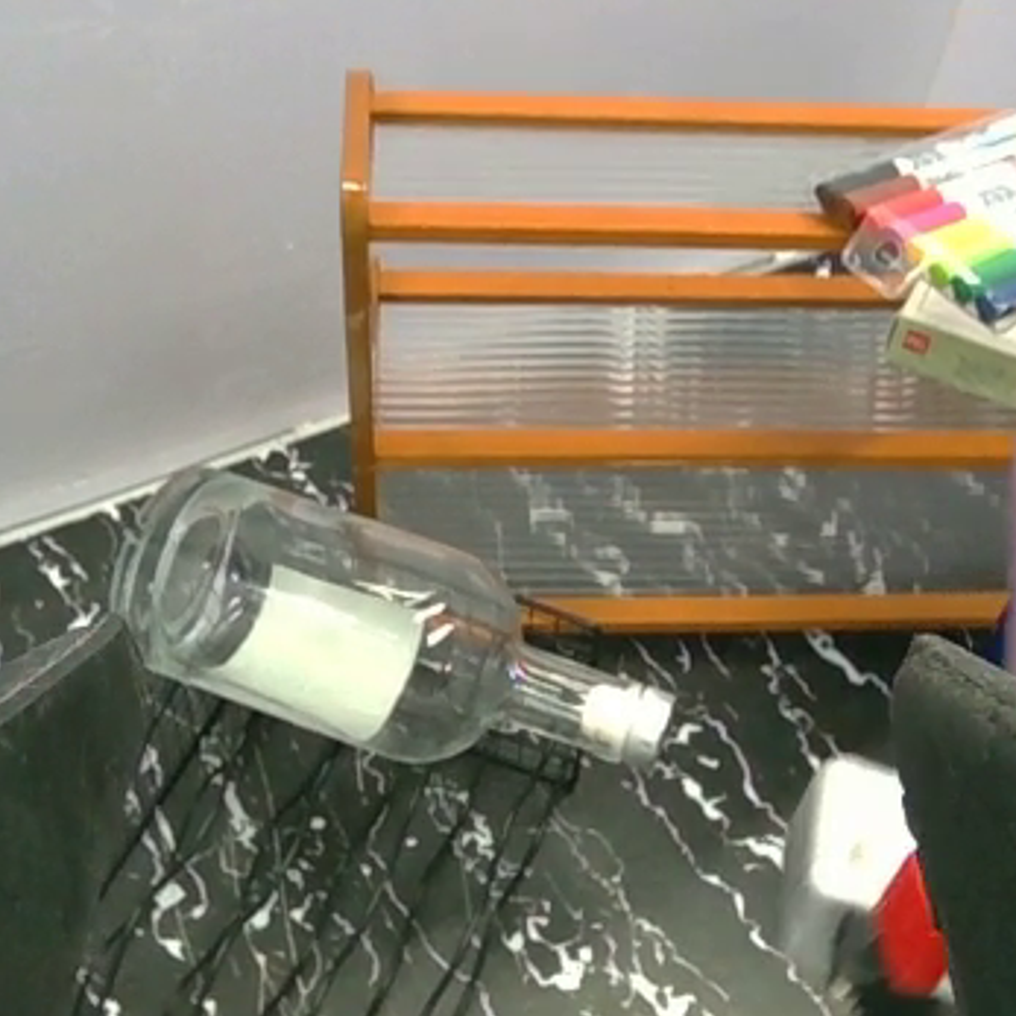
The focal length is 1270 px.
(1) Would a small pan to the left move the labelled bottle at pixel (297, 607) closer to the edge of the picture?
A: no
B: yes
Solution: A
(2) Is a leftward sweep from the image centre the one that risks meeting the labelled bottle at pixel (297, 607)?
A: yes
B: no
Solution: A
